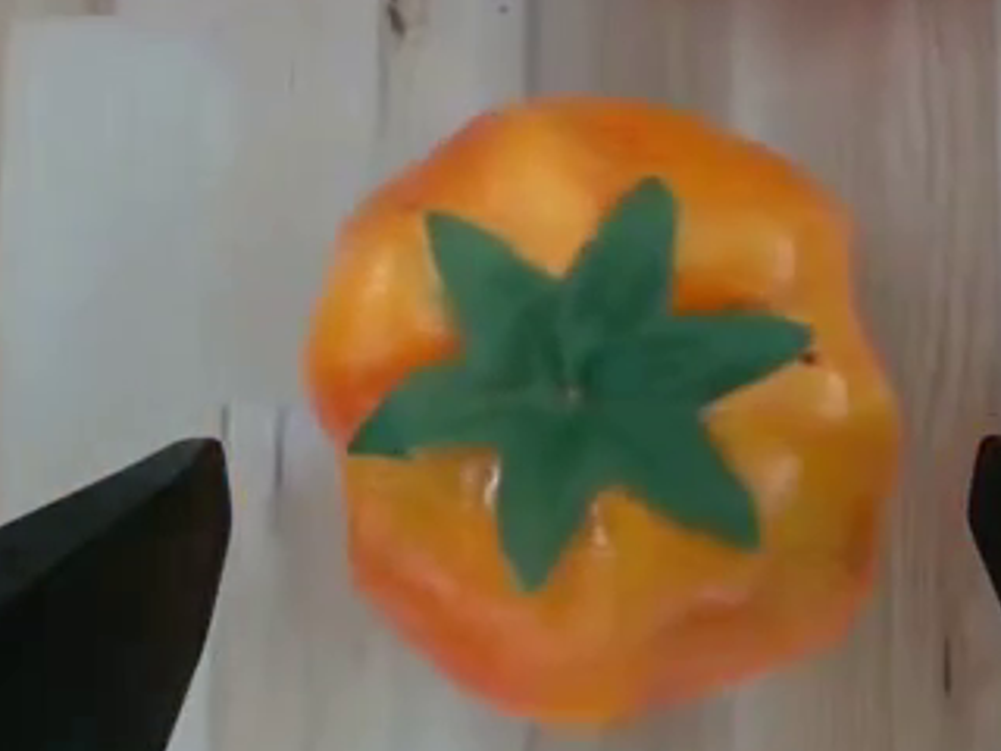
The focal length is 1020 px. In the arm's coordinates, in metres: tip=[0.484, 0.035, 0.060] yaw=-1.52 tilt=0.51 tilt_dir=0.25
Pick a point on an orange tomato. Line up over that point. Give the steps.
Orange tomato: pixel (661, 611)
Spot straight below the gripper: (601, 491)
Offset right in the picture ≈ 0.006 m
Offset up in the picture ≈ -0.012 m
Picture right, in the arm's axes = (cos(yaw), sin(yaw)) = (cos(-1.52), sin(-1.52)) = (0.051, -0.999)
Picture up, in the arm's axes = (-sin(yaw), cos(yaw)) = (0.999, 0.051)
Move = offset right × picture right + offset up × picture up = 0.006 × (0.051, -0.999) + (-0.012) × (0.999, 0.051) = (-0.012, -0.007) m
New position = tip + move = (0.484, 0.035) + (-0.012, -0.007) = (0.472, 0.028) m
Distance to move = √((-0.012)² + (-0.007)²) = 0.014 m
Already lined up (within 0.02 m)? 0.014 < 0.02, so yes
